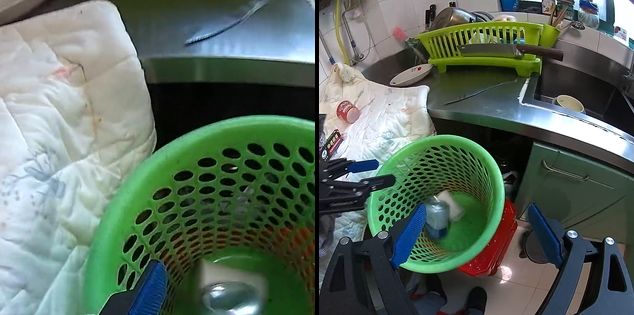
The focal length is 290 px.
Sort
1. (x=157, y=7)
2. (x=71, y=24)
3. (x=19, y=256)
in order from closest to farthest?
(x=19, y=256), (x=71, y=24), (x=157, y=7)

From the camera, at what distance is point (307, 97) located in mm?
270

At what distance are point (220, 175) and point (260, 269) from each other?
0.646 feet

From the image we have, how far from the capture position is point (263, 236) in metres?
0.351

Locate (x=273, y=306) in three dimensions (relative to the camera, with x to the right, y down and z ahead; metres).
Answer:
(0.150, 0.206, 0.343)

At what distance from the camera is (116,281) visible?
0.591ft

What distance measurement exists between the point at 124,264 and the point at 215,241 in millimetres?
186

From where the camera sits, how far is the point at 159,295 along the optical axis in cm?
10.7

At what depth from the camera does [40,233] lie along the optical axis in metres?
0.175

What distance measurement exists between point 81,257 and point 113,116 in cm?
11.5

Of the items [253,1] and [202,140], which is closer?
[202,140]

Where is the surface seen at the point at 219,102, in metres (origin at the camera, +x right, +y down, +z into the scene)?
(0.058, -0.054, 0.278)

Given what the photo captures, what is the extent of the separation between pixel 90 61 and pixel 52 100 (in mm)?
45

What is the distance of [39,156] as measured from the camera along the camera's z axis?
19.3 cm

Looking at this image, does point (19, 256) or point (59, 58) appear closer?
point (19, 256)

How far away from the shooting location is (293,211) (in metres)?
0.292

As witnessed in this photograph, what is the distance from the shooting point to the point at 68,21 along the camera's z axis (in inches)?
10.11

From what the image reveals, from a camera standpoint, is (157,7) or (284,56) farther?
(157,7)

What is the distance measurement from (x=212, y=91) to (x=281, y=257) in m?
0.253

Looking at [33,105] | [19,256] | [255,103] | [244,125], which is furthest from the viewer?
[255,103]

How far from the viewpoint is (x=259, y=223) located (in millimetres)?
332

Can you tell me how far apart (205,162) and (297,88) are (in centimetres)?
12.1

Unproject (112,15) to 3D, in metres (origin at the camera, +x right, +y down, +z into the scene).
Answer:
(-0.049, -0.128, 0.246)
